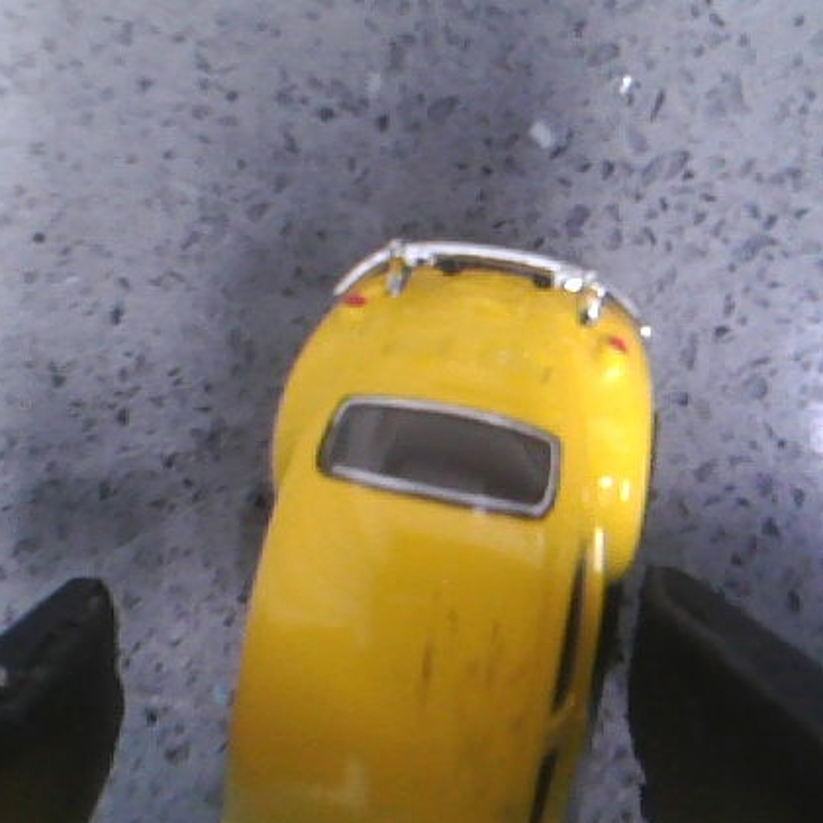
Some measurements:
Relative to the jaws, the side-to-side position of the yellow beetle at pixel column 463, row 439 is 0.010 m right.
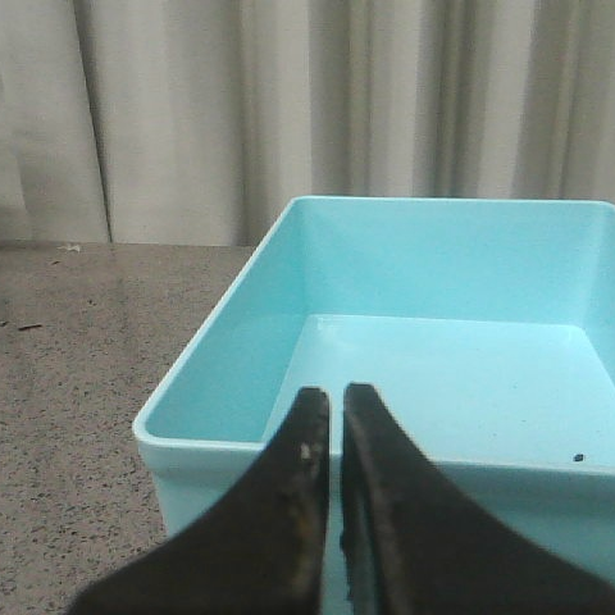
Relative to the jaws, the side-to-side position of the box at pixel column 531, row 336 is 0.154 m right.
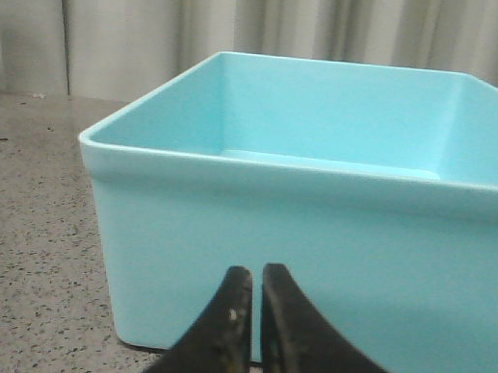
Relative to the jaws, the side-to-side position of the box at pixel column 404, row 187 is 0.055 m right.
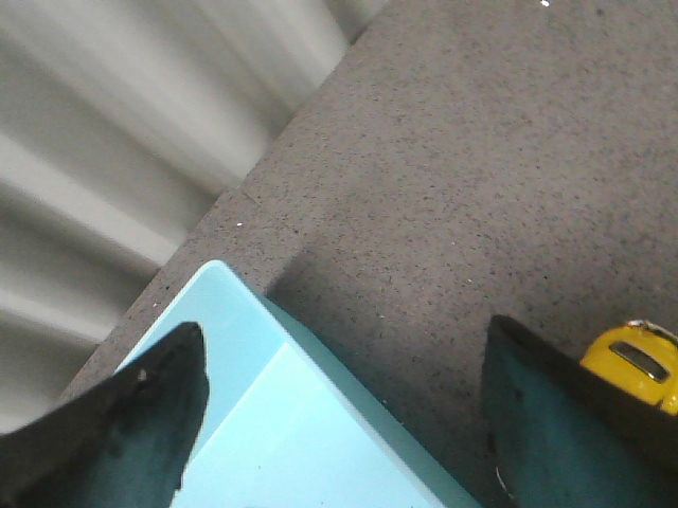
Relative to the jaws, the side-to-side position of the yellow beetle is 0.144 m right.
